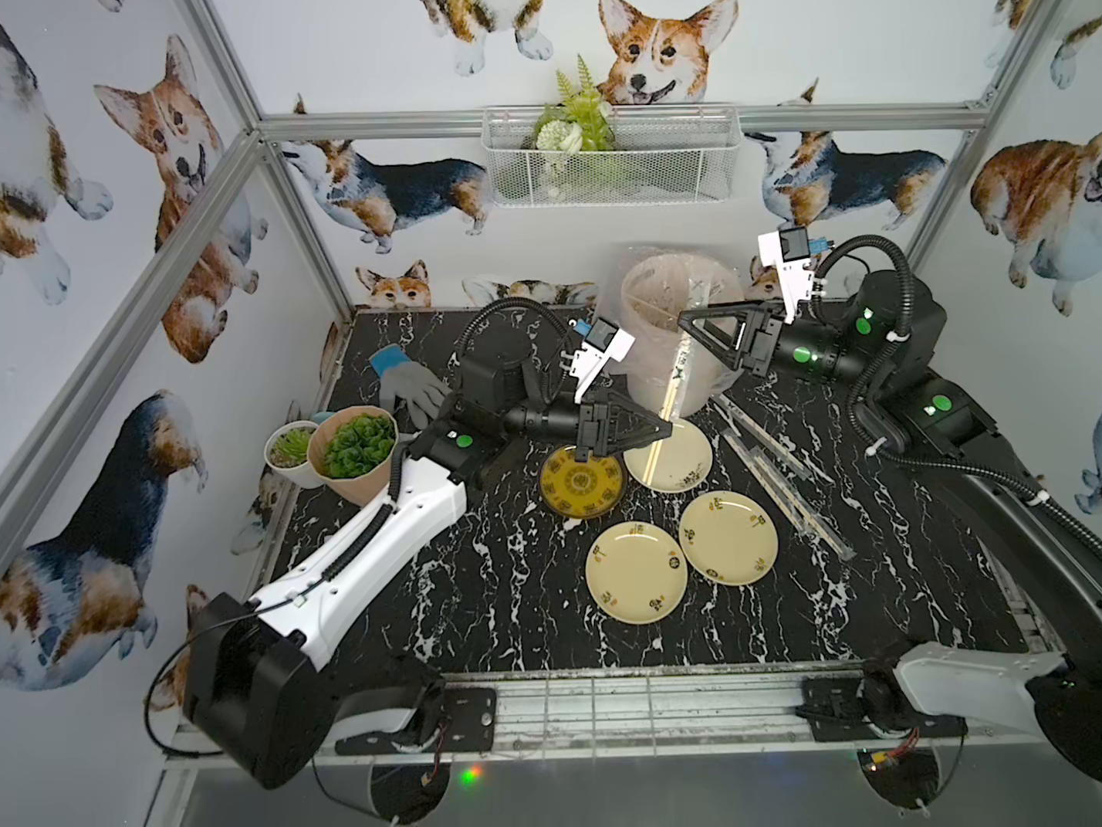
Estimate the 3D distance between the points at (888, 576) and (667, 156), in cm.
72.0
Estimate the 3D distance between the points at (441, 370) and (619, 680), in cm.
64.1
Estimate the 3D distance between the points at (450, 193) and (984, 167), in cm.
94.9
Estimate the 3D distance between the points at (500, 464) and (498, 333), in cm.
13.0
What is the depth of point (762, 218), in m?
1.13
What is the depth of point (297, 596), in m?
0.43
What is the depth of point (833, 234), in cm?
112.3
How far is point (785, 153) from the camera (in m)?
1.02
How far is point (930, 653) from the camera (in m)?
0.64
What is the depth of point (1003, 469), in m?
0.47
